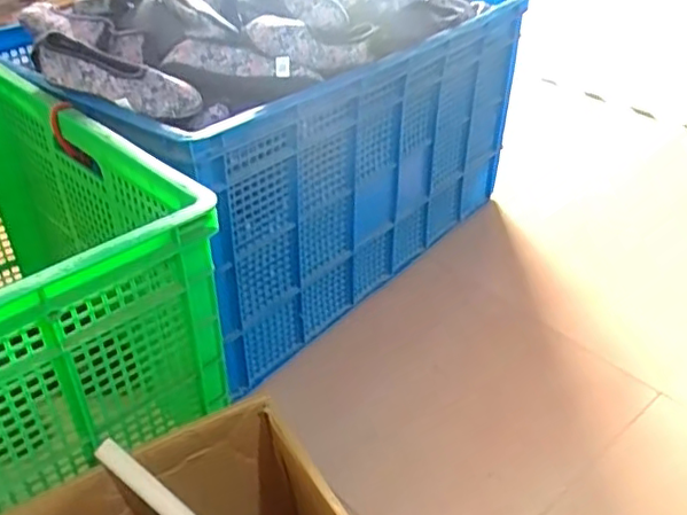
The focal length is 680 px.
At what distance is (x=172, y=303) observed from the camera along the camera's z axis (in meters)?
0.81

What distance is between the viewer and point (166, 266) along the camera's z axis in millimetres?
777

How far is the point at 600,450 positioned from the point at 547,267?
516 millimetres

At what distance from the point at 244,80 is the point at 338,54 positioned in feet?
0.55

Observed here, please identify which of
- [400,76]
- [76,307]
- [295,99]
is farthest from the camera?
[400,76]

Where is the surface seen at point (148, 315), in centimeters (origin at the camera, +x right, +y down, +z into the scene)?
(-22.5, 6.8, 79.6)

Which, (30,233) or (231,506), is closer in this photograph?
(231,506)

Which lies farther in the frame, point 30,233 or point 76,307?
point 30,233

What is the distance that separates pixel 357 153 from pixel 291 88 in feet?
0.66

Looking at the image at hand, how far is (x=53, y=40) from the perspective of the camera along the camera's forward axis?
1.03 m

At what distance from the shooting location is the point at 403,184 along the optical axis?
140.1cm

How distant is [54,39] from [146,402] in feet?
1.84

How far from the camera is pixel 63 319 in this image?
72.1 cm

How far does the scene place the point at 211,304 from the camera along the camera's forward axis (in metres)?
0.85

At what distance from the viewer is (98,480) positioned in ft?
2.56

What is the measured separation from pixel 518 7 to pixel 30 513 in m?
1.35

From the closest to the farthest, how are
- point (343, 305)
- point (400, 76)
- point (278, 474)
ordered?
point (278, 474) → point (400, 76) → point (343, 305)

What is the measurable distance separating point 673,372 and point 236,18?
1220mm

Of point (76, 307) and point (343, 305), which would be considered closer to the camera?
point (76, 307)

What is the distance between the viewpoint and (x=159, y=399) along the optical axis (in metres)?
0.87

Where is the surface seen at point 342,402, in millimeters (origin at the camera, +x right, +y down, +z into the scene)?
(-2, 271, 1275)

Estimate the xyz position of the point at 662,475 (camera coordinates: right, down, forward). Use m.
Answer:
(0.543, 0.371, 1.135)

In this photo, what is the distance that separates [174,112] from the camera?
1.00m
